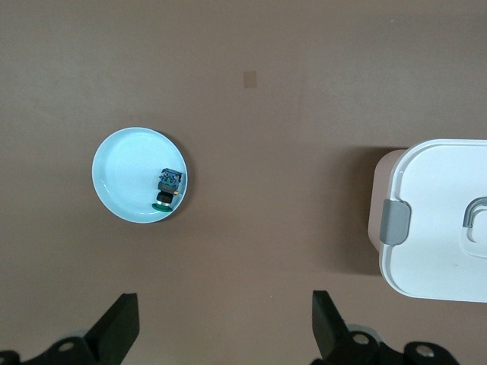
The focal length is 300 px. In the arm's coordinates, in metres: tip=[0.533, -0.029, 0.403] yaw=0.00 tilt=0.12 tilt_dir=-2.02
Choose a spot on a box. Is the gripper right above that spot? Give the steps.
Box: pixel (438, 220)
Going straight down, the gripper lands at: (251, 176)
Offset right in the image ≈ 0.270 m
Offset up in the image ≈ -0.043 m
Image right, in the arm's axes = (cos(yaw), sin(yaw)) = (cos(0.00), sin(0.00)) = (1.000, 0.000)
Image up, in the arm's axes = (-sin(yaw), cos(yaw)) = (0.000, 1.000)
Move = offset right × image right + offset up × image up = 0.270 × (1.000, 0.000) + (-0.043) × (0.000, 1.000) = (0.270, -0.043) m
Target = tip + move = (0.533, -0.029) + (0.270, -0.043) = (0.803, -0.072) m
Length of the move = √(0.270² + (-0.043)²) = 0.273 m
Lined up (within 0.02 m)? 0.273 ≥ 0.02, so no
